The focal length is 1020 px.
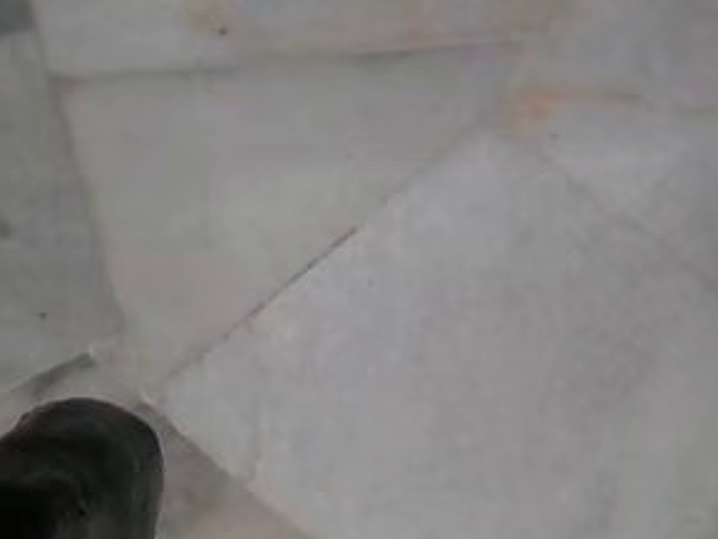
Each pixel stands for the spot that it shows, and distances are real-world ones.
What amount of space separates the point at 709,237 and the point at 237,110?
32.9cm

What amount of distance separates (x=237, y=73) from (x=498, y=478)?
331mm

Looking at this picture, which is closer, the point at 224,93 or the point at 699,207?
the point at 699,207

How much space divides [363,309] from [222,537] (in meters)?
0.213

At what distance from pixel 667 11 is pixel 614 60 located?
42mm

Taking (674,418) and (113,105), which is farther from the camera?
(113,105)

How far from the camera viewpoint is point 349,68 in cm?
69.0

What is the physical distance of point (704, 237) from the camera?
62.9 cm

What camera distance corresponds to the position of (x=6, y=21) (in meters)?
0.775

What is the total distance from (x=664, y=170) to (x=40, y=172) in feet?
1.482

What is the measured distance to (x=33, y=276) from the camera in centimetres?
79.0

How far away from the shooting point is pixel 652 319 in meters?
0.642

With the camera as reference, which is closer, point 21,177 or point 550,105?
point 550,105

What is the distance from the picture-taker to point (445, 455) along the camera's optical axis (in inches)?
27.28

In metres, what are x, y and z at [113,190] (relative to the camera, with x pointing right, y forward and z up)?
(-0.178, 0.758, 0.056)

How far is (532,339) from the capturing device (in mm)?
667

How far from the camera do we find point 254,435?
73.9 cm

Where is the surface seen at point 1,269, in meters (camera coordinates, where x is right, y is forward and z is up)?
(-0.275, 0.799, -0.002)

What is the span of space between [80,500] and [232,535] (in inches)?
27.69

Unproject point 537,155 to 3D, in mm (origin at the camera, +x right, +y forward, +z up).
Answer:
(116, 656, 73)

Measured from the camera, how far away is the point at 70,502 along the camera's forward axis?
0.077 m
